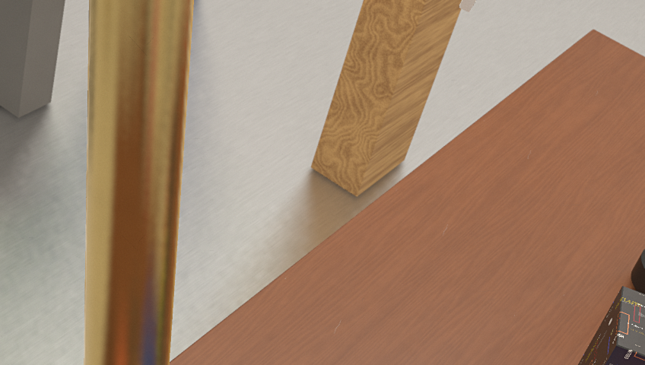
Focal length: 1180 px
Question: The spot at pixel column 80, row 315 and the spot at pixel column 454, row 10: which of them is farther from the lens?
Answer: The spot at pixel column 454, row 10.

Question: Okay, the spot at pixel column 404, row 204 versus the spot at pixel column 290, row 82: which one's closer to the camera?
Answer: The spot at pixel column 404, row 204.

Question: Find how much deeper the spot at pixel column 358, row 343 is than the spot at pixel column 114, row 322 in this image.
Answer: 0.40 m.

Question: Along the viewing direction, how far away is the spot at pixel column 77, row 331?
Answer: 1.87 m.

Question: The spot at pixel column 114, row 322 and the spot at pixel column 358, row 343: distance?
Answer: 0.43 m.

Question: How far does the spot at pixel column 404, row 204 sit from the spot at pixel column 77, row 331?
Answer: 0.80 m.

